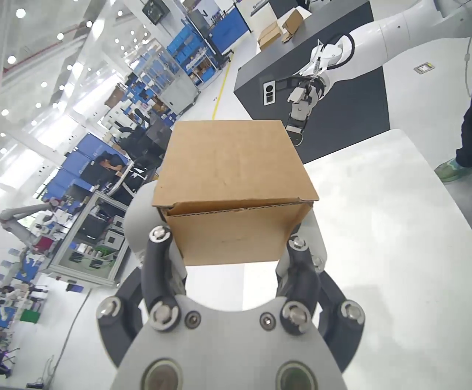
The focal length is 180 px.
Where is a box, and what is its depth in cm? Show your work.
Pixel: (231, 202)
Edge pixels: (154, 193), (315, 191)
Size in the image = sqrt((315 - 154)^2 + (193 - 191)^2) = 161 px
Real size: about 8.2 cm
Depth = focal length * real size / size in the image = 180 * 8.2 / 161 = 9.2 cm
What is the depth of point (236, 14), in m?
5.379
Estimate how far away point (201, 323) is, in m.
0.059
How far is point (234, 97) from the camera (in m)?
3.789
